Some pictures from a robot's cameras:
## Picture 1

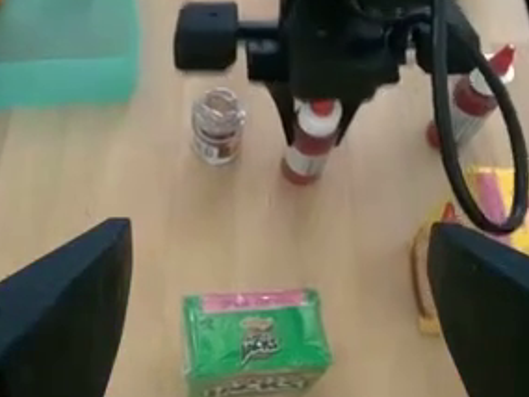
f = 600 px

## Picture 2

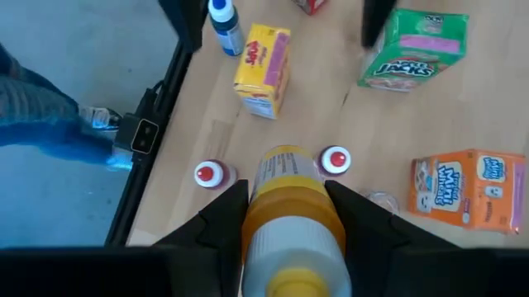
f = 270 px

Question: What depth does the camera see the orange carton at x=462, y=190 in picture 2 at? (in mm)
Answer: 248 millimeters

